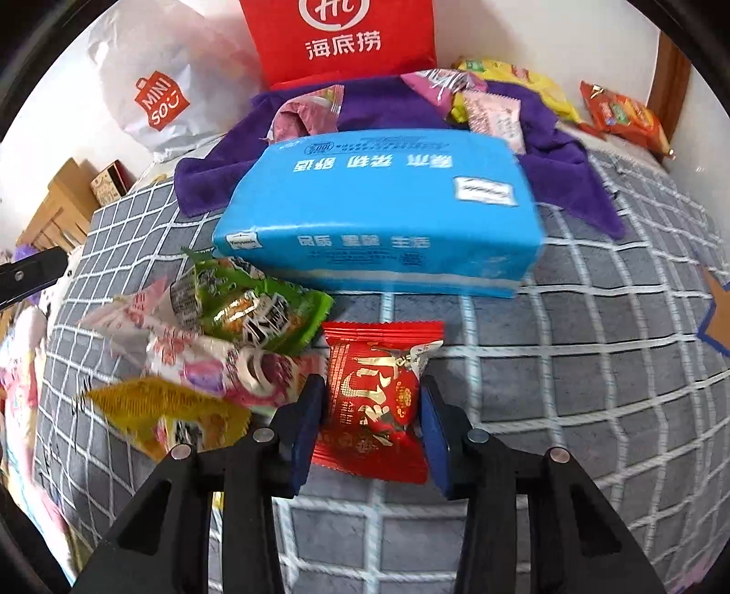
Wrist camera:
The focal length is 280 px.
Q: In this picture, how far from the camera is the surface at [455, 452]? In millimetres, please.
A: 69
Q: How far away from the viewer does the surface at [371, 134] sit? In millimetres, please.
A: 136
Q: For this image, determine the depth of the surface at [331, 198]. In millimetres, please.
A: 116
